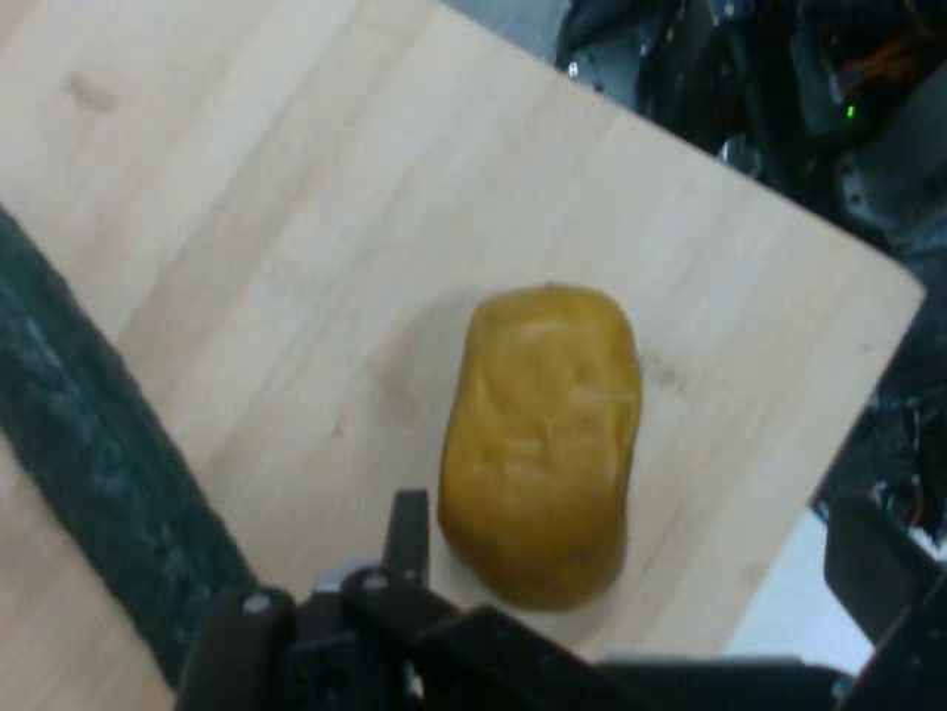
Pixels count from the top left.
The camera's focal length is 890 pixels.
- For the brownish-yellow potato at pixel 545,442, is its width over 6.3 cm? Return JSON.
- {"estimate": false}
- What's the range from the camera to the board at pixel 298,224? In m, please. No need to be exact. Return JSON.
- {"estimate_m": 0.30}
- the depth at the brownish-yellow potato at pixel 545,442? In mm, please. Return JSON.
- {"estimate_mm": 239}
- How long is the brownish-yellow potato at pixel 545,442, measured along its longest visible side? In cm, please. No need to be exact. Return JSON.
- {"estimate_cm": 9}
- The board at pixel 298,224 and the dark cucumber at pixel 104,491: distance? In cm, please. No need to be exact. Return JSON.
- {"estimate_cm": 10}
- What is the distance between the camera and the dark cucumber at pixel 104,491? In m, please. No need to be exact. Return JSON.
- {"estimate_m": 0.25}
